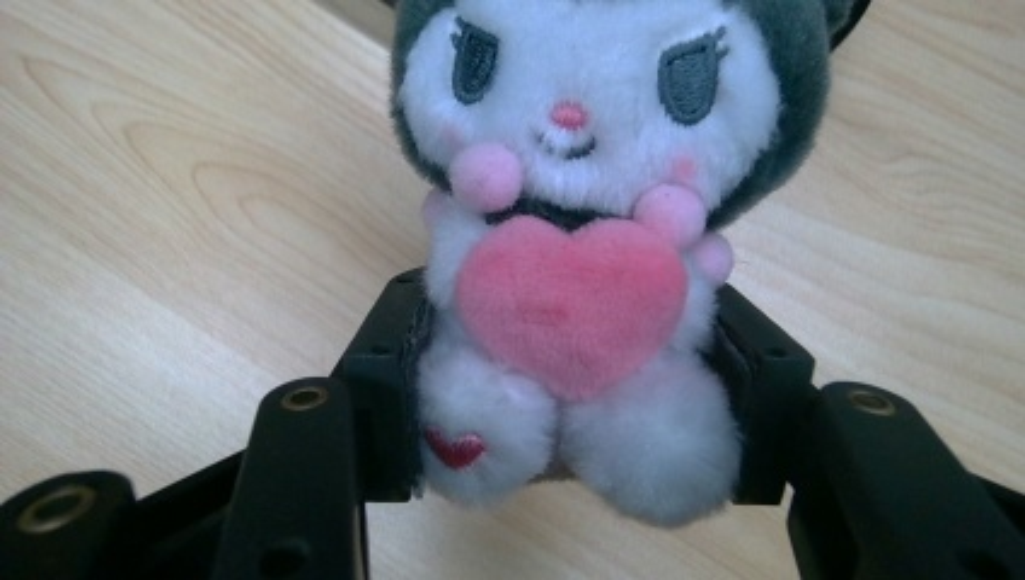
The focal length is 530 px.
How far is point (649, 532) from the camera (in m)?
0.183
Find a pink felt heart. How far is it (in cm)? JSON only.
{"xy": [571, 298], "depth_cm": 6.2}
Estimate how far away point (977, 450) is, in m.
0.193
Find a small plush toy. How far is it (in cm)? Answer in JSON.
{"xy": [607, 119], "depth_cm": 6.4}
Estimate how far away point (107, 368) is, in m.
0.182
